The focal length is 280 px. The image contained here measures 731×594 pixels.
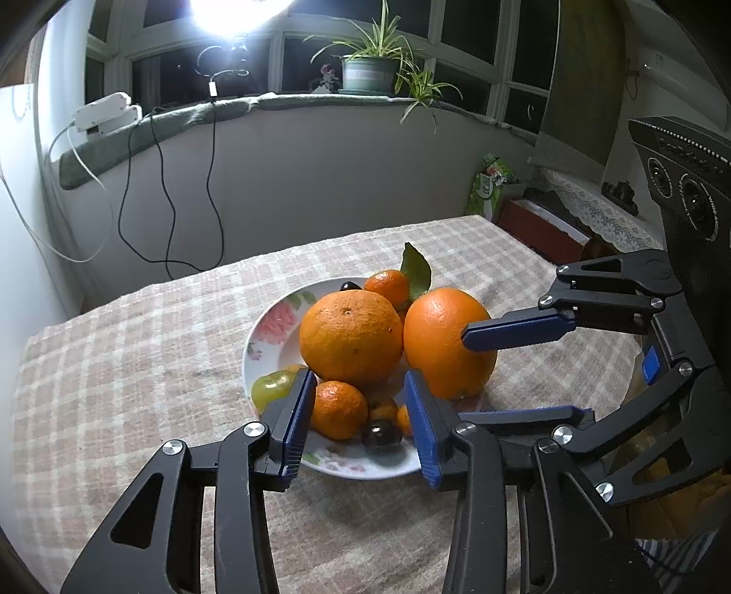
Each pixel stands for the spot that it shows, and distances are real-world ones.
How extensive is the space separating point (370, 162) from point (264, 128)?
27.3 cm

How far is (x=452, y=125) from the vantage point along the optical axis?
65.6 centimetres

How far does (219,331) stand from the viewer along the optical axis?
23.9 cm

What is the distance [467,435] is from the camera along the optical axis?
7.3 cm

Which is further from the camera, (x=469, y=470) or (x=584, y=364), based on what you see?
(x=584, y=364)

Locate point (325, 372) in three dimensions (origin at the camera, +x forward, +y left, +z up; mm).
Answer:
(175, 23, -44)

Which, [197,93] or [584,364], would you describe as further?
[197,93]

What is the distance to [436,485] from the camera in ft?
0.216

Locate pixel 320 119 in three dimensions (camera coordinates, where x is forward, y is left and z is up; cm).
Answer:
(49.1, 8.4, 38.6)

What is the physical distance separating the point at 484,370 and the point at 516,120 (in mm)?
2323

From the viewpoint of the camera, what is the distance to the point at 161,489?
0.046 m

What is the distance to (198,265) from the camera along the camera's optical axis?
54.6 cm

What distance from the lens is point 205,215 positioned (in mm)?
493

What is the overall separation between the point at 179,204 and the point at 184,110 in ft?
0.616

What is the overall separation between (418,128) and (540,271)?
1.606 ft

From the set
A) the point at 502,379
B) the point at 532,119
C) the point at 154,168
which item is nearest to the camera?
the point at 502,379

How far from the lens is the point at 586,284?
113mm

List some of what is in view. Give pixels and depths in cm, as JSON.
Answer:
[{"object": "checked counter", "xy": [136, 347], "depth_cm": 20.9}, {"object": "dark plum", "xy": [381, 436], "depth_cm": 14.8}, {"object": "floral plate", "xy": [270, 320], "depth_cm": 21.5}]
